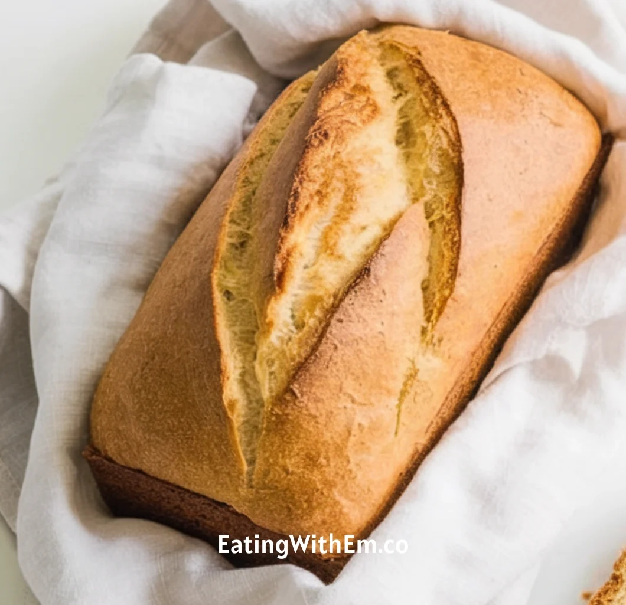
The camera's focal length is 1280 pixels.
Question: width check, the loaf of bread at (344, 292) vs 200 millimetres: is it wider
Write 1 for yes and 0 for no.
Answer: 0

Question: Next: overall length of the loaf of bread at (344, 292). I need it in mm. Just the number.
Answer: 215

